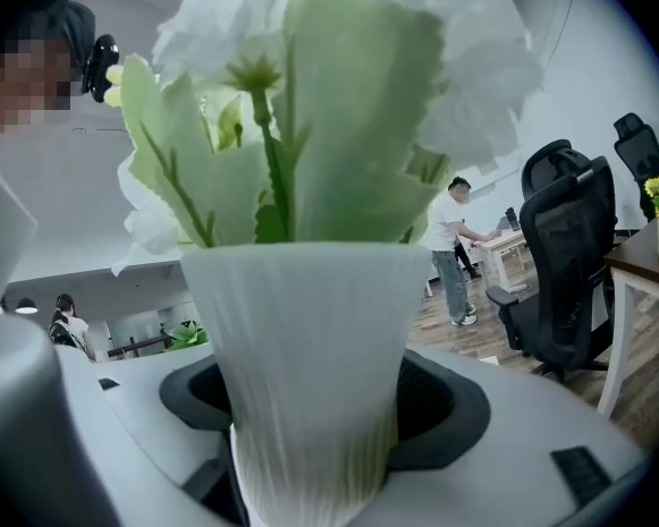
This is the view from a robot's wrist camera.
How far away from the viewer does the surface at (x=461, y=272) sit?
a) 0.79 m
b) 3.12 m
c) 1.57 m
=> c
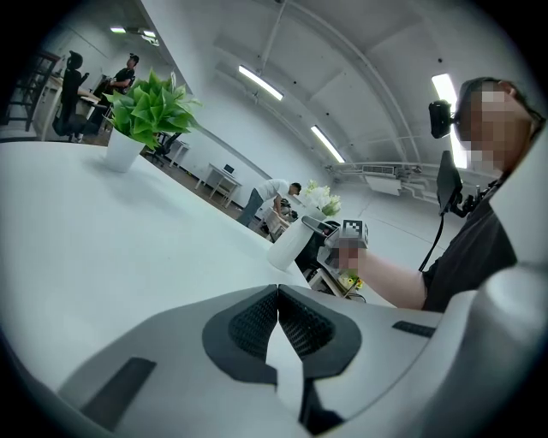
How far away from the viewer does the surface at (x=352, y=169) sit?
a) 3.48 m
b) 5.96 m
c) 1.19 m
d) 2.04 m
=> a
